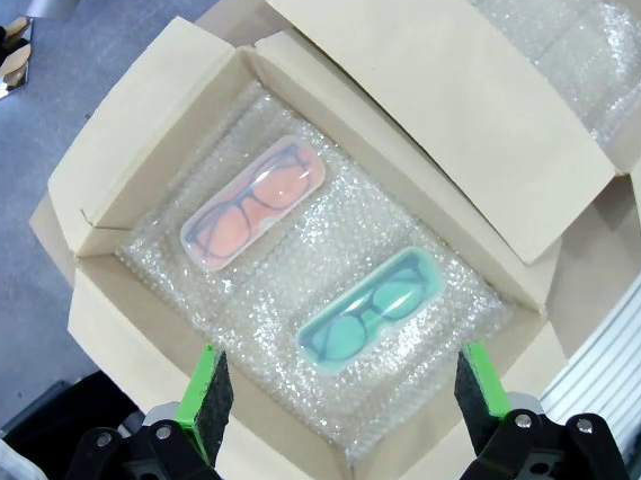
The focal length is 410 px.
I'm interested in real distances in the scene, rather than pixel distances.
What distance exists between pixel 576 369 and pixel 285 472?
484 millimetres

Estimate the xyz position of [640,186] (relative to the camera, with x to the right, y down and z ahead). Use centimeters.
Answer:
(26.7, -4.5, 26.5)

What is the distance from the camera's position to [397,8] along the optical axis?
1.024 ft

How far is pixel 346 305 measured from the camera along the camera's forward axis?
0.381 m

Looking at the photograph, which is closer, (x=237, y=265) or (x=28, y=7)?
(x=237, y=265)

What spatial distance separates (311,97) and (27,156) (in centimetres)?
164.6

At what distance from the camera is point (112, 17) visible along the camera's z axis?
1372mm

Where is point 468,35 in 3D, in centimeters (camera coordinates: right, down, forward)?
(12.4, -17.3, 30.0)

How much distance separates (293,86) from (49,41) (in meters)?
1.745

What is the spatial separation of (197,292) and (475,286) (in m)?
0.295

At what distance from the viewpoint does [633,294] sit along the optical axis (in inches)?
21.41

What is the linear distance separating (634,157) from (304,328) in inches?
13.78

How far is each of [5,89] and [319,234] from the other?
1880 mm

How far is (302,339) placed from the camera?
38.4 cm

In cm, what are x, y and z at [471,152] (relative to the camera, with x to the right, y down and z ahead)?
(12.9, -7.5, 32.8)

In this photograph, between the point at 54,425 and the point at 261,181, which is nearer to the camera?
the point at 261,181

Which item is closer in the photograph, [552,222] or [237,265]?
[552,222]

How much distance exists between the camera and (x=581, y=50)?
38.6 cm

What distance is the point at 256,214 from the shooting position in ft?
1.393

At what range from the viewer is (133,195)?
351 millimetres

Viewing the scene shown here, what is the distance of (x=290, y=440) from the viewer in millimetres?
356

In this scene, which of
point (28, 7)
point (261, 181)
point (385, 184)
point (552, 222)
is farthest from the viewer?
point (28, 7)

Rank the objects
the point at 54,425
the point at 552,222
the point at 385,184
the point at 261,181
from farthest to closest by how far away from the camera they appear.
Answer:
1. the point at 54,425
2. the point at 261,181
3. the point at 385,184
4. the point at 552,222
